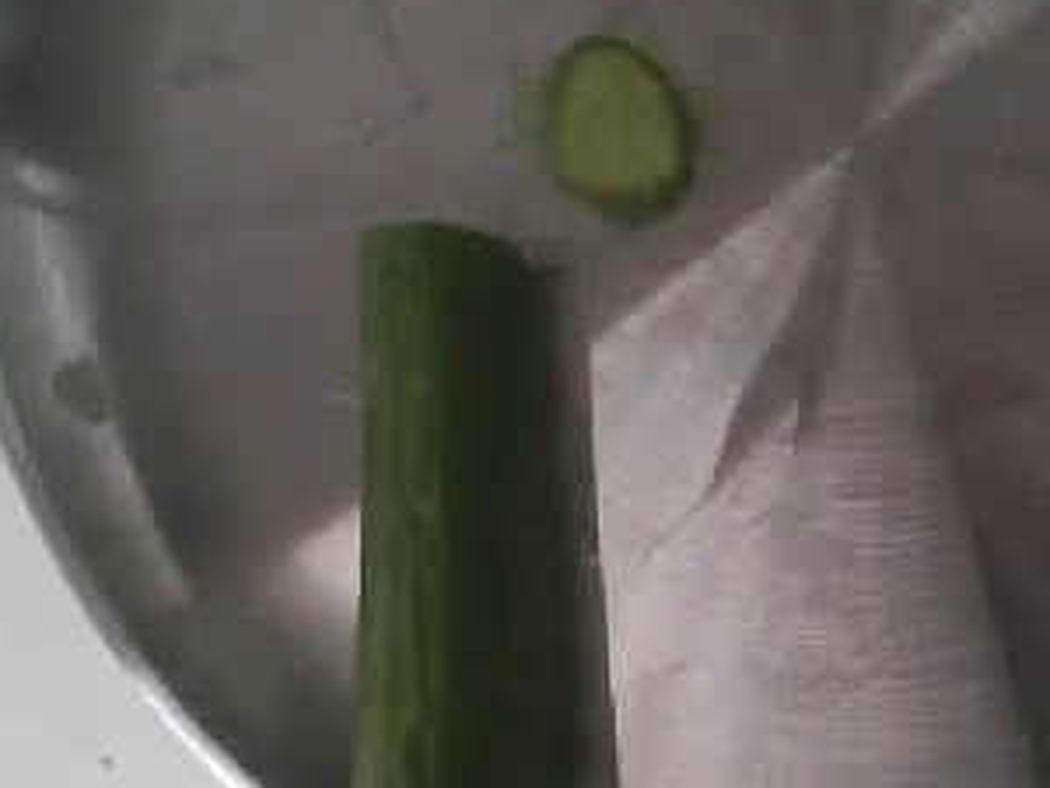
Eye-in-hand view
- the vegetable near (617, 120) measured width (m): 0.02
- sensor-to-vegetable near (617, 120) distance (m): 0.25
